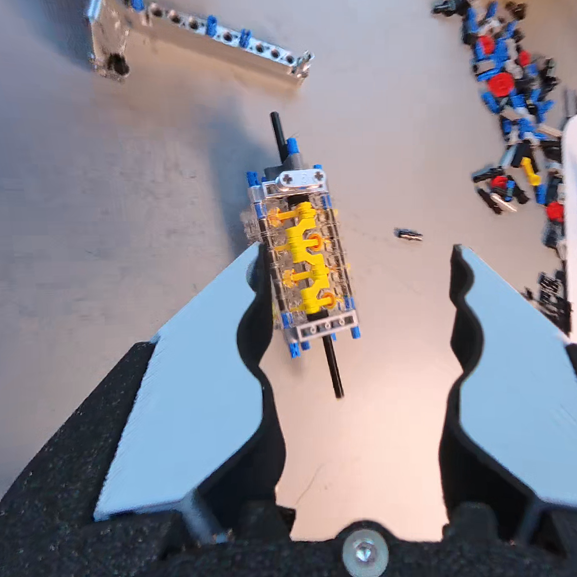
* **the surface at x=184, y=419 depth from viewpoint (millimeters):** 79
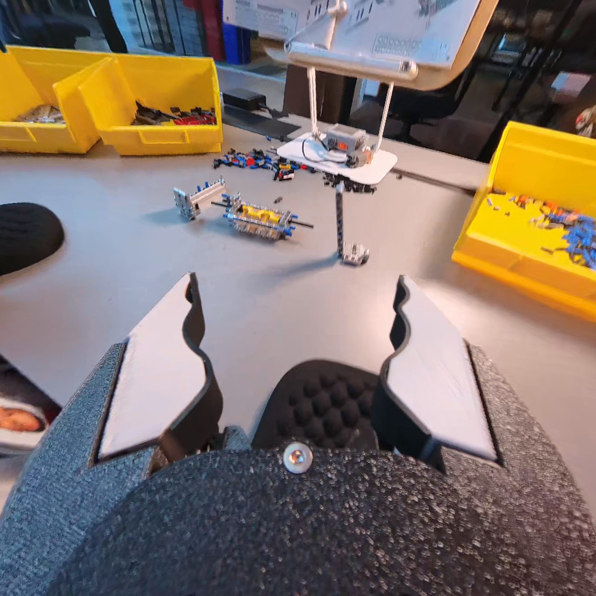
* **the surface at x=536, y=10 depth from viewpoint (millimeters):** 1112
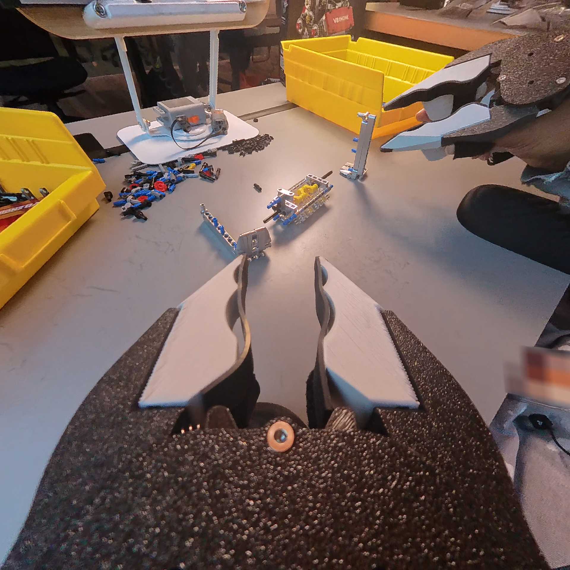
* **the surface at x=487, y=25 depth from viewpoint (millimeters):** 501
